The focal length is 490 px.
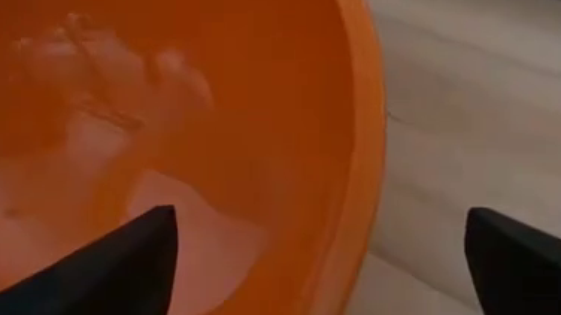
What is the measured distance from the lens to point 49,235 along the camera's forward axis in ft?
0.688

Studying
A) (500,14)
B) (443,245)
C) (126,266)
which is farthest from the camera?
(500,14)

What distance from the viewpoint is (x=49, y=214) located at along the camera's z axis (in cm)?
21.3

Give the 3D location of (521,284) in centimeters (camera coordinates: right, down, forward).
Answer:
(4.2, 2.2, 8.7)

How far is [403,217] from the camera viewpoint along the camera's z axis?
19.3 cm

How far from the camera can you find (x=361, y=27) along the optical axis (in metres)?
0.117

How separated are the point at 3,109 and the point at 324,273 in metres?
0.184

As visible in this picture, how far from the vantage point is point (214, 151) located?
20.8cm

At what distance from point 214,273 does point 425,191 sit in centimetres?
9.2

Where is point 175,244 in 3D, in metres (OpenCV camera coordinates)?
(-0.023, 0.019, 0.106)

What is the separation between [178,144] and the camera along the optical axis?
215 millimetres

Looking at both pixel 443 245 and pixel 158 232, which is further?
pixel 443 245

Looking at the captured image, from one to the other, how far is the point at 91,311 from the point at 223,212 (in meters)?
0.138

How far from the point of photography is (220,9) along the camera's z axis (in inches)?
7.41

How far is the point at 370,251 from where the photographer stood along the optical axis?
0.193 meters

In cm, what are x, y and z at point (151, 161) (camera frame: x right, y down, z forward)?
(-5.8, 0.2, 21.9)

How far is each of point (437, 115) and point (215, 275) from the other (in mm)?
113

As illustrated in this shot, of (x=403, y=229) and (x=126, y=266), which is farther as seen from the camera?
(x=403, y=229)

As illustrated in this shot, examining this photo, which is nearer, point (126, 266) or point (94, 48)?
point (126, 266)

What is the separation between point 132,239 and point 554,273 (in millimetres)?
70

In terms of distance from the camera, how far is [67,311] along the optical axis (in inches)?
2.47

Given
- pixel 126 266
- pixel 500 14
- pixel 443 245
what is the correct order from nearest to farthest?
pixel 126 266 → pixel 443 245 → pixel 500 14

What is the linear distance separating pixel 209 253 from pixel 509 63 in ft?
0.482
